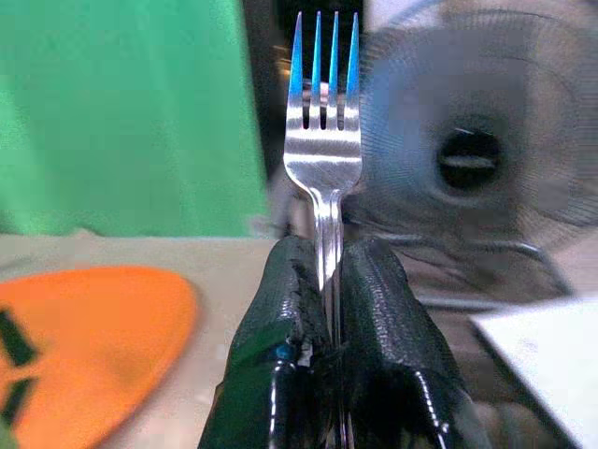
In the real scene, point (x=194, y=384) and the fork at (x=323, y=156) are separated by 20.2 centimeters, point to point.
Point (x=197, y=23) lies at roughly 30.6 centimeters from the camera.
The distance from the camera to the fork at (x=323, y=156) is 11.3 centimeters.
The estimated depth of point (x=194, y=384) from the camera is 25.1 centimeters.
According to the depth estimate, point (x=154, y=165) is 37.5 centimeters from the camera.
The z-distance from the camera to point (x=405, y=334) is 6.1 centimeters.
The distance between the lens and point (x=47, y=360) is 27.5 centimeters.
